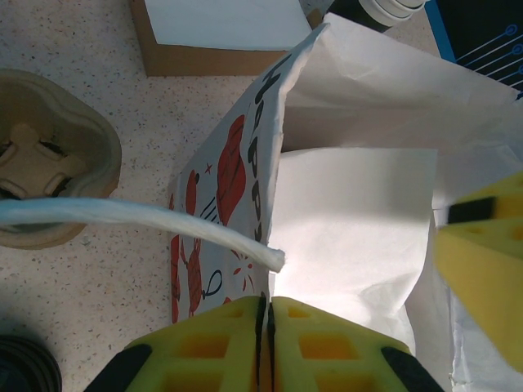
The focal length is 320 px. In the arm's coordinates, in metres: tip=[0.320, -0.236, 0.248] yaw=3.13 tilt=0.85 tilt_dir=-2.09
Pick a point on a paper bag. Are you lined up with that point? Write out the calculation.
Paper bag: at (245, 163)
Where the gripper would land if it went straight down: (144, 285)
Gap right in the image ~ -0.006 m, ignoring height (the point only appears right of the landing spot because of the viewpoint)
Gap up in the image ~ 0.046 m
Image right, in the arm's axes = (cos(yaw), sin(yaw)) = (cos(3.13), sin(3.13)) = (-1.000, 0.012)
Image up, in the arm's axes = (-sin(yaw), cos(yaw)) = (-0.012, -1.000)
Move = gap right * image right + gap up * image up = -0.006 * (-1.000, 0.012) + 0.046 * (-0.012, -1.000) = (0.005, -0.046) m
Goal = tip + move = (0.320, -0.236) + (0.005, -0.046) = (0.325, -0.282) m
Length of the move = sqrt(0.005**2 + (-0.046)**2) = 0.046 m
Lined up (within 0.02 m)? 0.046 >= 0.02, so no
